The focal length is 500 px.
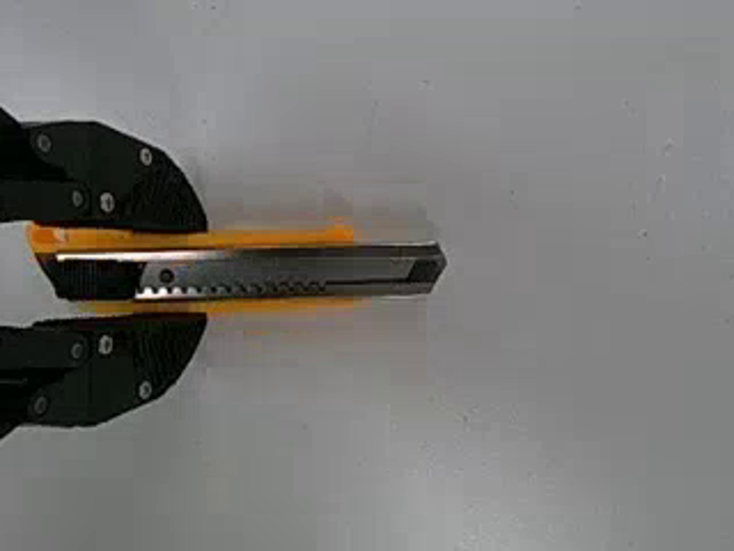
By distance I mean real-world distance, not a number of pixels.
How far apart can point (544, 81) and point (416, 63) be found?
0.047m

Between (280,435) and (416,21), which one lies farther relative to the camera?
(280,435)

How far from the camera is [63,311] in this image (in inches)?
7.96

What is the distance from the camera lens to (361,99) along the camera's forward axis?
0.183 metres

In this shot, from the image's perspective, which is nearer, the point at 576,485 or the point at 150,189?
the point at 150,189

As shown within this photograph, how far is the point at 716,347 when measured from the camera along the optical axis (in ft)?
0.607

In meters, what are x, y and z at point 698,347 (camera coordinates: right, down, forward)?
(0.124, 0.027, 0.186)

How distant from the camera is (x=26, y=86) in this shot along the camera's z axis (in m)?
0.192

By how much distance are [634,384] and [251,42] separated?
7.61 inches

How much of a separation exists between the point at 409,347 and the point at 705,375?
4.38 inches

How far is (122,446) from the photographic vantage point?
0.207 m

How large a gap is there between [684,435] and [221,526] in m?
0.189

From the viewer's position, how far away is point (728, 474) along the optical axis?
190mm

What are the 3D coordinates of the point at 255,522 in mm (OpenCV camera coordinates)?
(-46, 103, 207)

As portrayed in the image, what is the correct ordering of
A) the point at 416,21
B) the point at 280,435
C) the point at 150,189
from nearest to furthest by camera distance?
1. the point at 150,189
2. the point at 416,21
3. the point at 280,435

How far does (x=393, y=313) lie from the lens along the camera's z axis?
0.192 meters

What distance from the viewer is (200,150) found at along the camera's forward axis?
0.190 metres

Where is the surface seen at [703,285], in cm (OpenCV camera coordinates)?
(12.4, 0.4, 18.3)

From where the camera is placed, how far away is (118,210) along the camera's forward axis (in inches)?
5.54

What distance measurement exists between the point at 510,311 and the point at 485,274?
0.017m

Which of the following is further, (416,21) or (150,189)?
(416,21)

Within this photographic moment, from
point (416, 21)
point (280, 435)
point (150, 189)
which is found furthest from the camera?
point (280, 435)
